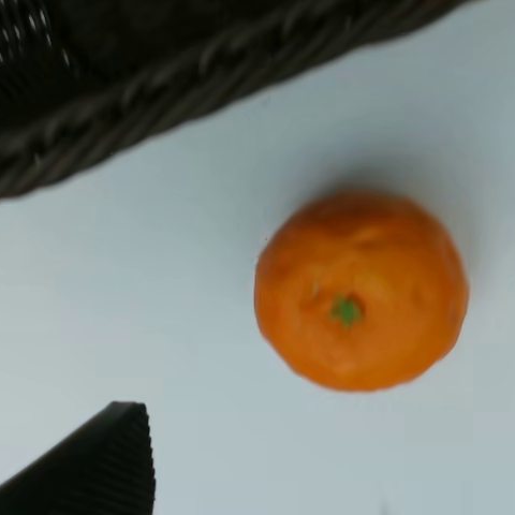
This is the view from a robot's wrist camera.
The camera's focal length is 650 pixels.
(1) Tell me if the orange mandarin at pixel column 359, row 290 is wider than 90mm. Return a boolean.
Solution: false
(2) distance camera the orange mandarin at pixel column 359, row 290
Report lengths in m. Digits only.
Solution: 0.203
